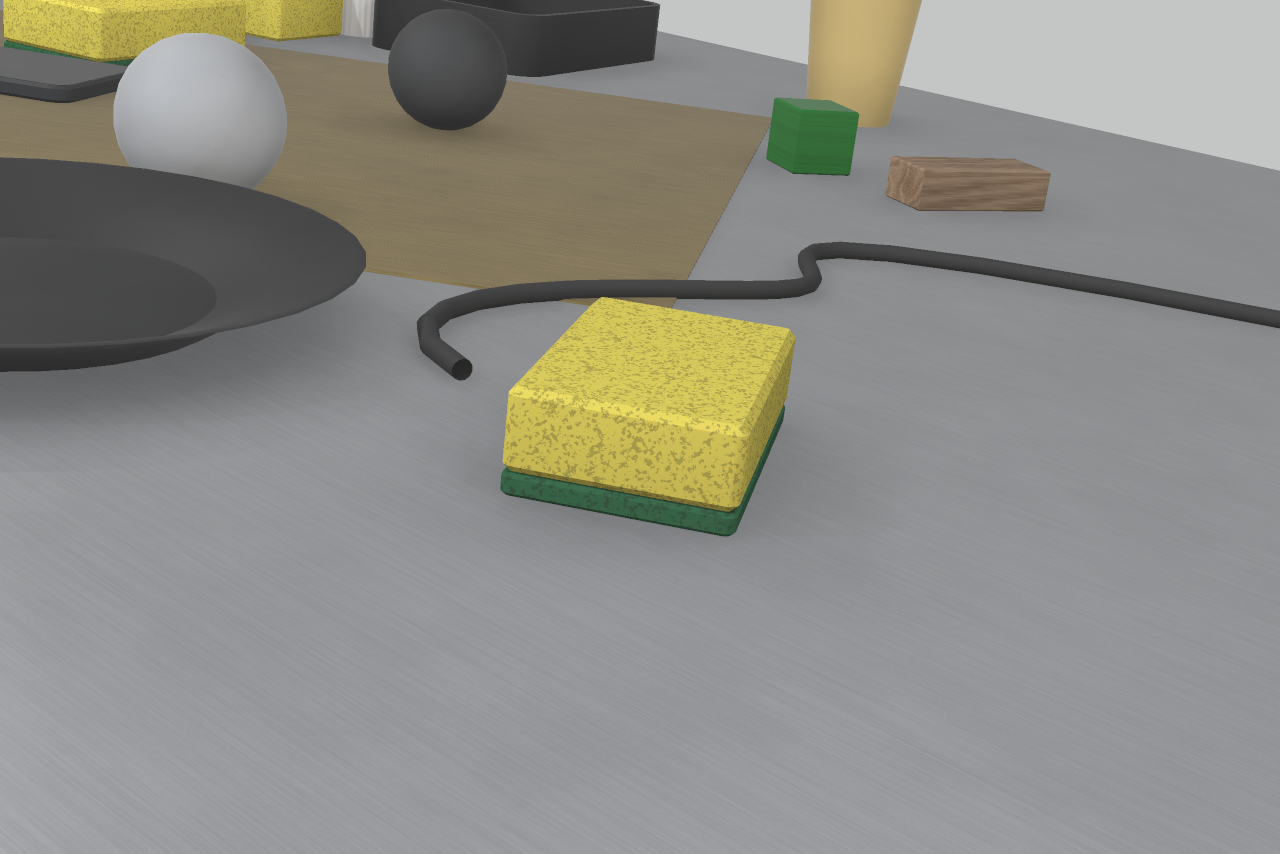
> How much distance separates the camera from the block at (812, 136)? In cm, please. Format: JSON
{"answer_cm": 80.9}
> How much distance separates the camera from the ball at (447, 69)? In cm, please. Format: JSON
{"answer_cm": 77.7}
> How much distance separates the camera from the sponge at (650, 416)? In cm, please. Format: JSON
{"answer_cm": 39.0}
> Hey, how wide's the block at (812, 136)? In cm, please. Format: JSON
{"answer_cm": 4.2}
